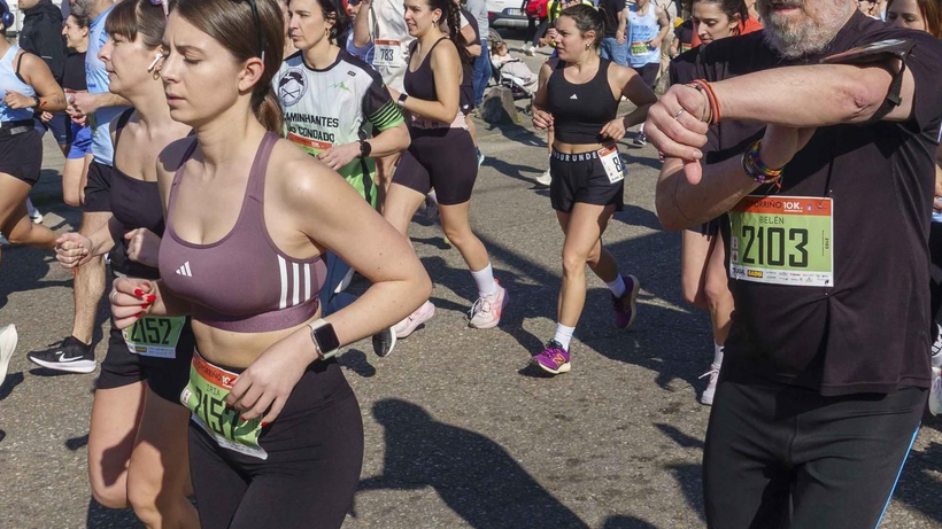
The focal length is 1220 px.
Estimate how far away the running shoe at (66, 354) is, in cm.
511.5
